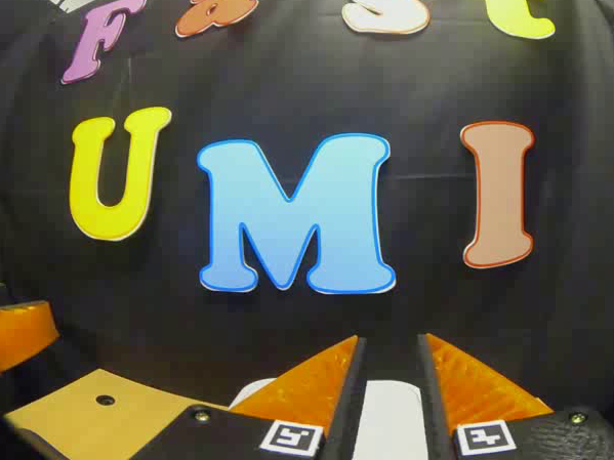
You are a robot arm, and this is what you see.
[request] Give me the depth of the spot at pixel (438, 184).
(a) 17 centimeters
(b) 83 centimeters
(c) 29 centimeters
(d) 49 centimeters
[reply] d
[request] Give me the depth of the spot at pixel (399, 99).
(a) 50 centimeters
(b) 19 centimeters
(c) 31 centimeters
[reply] a
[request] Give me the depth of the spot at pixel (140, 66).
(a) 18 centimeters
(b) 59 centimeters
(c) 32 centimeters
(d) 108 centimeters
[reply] b
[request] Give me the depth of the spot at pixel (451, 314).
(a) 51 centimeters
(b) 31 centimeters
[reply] a
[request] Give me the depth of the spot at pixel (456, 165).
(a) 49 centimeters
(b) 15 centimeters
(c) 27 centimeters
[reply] a
